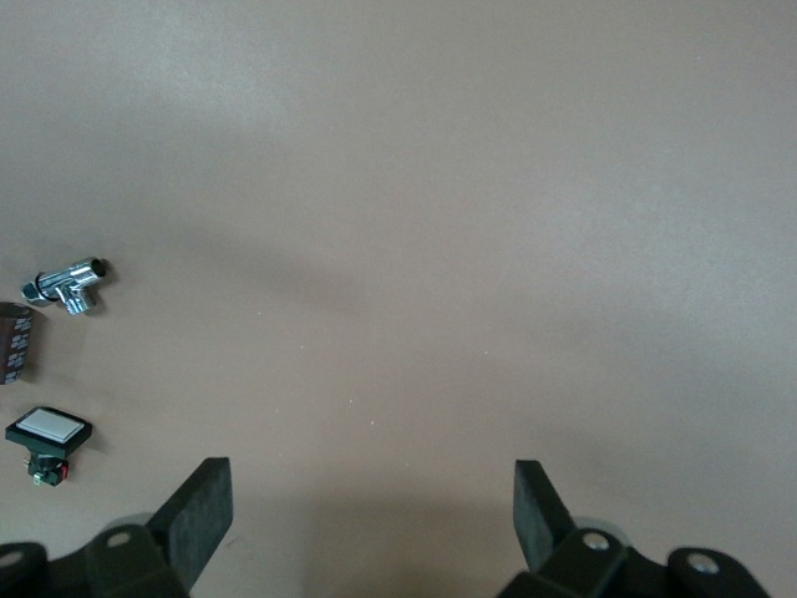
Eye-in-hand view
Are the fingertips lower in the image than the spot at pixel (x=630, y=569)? no
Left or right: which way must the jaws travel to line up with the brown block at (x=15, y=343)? left
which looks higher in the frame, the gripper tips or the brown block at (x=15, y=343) the brown block at (x=15, y=343)
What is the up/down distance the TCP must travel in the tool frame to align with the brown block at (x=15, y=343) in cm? 1.2 up
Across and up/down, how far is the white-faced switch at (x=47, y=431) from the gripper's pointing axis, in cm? 27.7 left, then 6.0 down
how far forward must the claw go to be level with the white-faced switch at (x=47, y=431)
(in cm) 21.8
